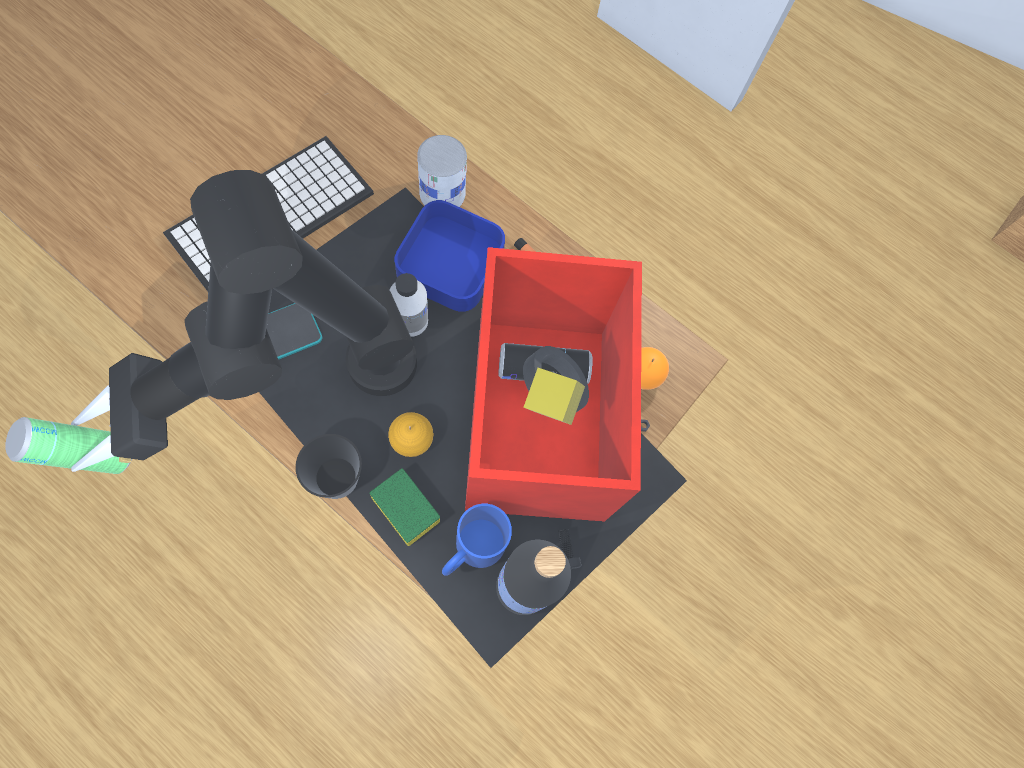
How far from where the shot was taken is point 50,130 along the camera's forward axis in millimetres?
1257

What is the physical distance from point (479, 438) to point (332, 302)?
0.228m

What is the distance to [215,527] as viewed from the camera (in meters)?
1.948

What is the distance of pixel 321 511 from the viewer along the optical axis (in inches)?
77.99

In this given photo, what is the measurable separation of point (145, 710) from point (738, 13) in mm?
2366

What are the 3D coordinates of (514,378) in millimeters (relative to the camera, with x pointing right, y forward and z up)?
(4, 1145, 8)

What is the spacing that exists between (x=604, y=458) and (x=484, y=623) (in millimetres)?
279

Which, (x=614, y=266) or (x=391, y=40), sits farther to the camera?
(x=391, y=40)

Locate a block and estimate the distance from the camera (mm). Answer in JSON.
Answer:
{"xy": [554, 396], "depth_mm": 978}

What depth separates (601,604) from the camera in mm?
1960

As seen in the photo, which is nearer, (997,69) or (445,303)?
(445,303)

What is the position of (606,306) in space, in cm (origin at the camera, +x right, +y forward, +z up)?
(13.5, 111.7, 11.1)

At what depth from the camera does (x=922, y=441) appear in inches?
85.60

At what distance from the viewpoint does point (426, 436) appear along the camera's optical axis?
1087mm

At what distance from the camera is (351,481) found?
1104 millimetres

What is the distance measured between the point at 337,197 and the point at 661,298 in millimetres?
1242

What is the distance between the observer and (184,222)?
120.6 centimetres

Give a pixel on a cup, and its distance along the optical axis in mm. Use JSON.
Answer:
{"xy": [329, 466], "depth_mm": 1108}
